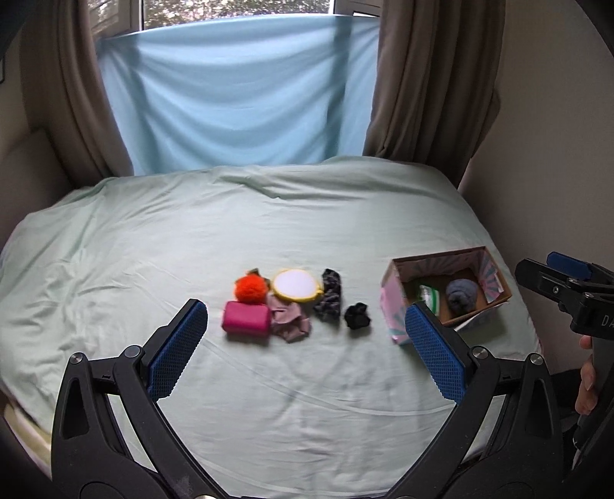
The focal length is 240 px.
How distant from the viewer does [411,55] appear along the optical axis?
0.58m

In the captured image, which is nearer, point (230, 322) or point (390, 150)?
point (230, 322)

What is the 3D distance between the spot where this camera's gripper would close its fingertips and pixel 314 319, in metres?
0.40

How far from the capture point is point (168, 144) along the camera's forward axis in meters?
0.94

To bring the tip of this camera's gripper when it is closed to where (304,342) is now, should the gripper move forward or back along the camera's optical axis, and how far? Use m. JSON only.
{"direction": "forward", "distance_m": 0.334}

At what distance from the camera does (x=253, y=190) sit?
2.517ft

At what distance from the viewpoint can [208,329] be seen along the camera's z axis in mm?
465

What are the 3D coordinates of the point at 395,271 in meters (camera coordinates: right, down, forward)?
(0.184, 0.067, 0.473)

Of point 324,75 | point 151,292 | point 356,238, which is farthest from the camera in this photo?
point 324,75

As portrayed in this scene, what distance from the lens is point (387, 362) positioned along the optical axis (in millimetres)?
433

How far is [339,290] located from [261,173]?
481mm

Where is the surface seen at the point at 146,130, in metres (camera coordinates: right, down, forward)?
(-0.778, -0.526, 0.856)

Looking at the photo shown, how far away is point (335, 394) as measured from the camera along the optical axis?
39.0 cm

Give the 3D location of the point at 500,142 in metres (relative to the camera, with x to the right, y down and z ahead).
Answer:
(0.819, -0.414, 0.694)

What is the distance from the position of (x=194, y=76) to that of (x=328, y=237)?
868 mm

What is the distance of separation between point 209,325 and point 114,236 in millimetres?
504

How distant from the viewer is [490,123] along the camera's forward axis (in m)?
0.72

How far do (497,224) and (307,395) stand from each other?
0.97 m

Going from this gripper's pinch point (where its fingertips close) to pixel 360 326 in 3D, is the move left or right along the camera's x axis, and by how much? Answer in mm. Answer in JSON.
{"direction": "right", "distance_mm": 112}

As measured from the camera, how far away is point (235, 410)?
352 millimetres

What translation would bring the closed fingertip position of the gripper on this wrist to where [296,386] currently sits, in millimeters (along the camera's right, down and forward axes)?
(-22, 253, 268)

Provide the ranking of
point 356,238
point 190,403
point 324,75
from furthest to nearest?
point 324,75
point 356,238
point 190,403

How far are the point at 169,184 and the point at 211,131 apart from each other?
1.113 feet

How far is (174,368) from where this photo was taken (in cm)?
7.3

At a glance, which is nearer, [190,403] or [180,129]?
[190,403]

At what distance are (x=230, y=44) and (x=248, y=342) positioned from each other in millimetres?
1037

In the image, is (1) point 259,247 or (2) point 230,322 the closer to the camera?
(2) point 230,322
